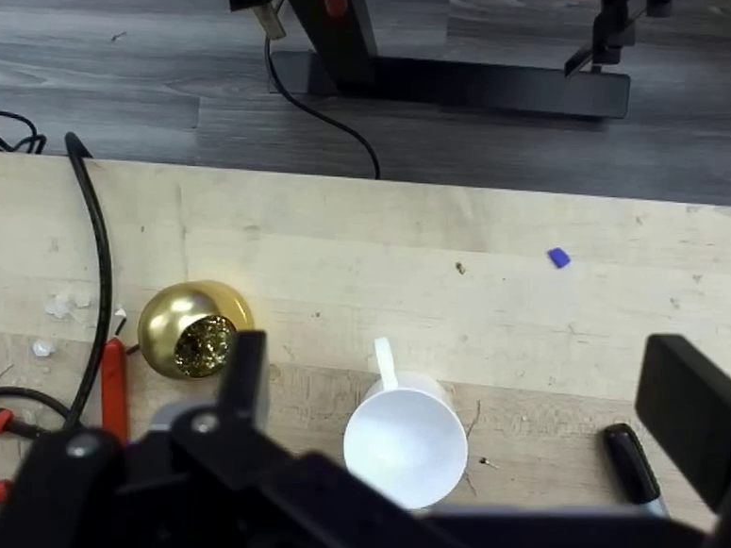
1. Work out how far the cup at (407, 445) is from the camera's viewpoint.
415 millimeters
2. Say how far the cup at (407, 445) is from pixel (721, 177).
1191 millimeters
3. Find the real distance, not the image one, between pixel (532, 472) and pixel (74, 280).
362 millimeters
